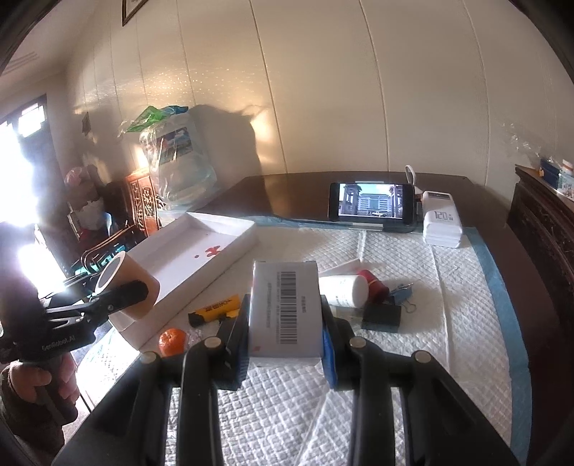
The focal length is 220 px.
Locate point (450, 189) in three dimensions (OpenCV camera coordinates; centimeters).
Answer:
(44.2, -14.0, 45.9)

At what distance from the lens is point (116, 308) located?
0.418ft

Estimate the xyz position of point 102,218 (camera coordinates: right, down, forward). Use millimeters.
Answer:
(-1614, -206, 1450)

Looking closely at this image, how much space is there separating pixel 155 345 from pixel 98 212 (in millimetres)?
2017

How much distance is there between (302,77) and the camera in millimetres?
599

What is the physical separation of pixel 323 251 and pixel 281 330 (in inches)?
10.36

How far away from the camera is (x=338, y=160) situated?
728 millimetres

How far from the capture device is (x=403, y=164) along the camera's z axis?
633 millimetres

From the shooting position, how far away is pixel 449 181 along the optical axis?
0.505 meters

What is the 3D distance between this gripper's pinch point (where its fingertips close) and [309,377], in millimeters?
108

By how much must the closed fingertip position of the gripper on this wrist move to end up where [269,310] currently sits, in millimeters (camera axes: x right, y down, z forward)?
(-8, -5, -33)

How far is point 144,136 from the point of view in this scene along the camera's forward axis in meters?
0.674

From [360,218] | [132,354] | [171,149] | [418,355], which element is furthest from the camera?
[171,149]

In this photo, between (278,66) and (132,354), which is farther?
(278,66)

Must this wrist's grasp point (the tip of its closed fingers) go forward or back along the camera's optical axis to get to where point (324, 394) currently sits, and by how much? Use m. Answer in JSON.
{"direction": "forward", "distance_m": 0.034}

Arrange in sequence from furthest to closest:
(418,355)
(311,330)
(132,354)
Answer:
1. (132,354)
2. (311,330)
3. (418,355)

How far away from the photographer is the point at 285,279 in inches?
4.32

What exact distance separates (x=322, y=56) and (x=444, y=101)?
1.374 feet

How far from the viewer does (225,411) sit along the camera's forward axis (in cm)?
15.7

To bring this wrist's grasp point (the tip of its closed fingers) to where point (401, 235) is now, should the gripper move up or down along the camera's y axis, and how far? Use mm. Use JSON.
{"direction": "up", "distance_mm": 47}

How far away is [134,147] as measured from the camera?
44.66 inches

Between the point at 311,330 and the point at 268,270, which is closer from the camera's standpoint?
the point at 311,330

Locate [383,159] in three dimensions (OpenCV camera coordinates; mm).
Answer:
(332, -277, 655)

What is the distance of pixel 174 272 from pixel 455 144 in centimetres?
85.4

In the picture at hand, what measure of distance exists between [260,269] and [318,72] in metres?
0.744

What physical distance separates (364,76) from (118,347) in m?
0.892

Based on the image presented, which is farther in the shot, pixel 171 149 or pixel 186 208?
pixel 186 208
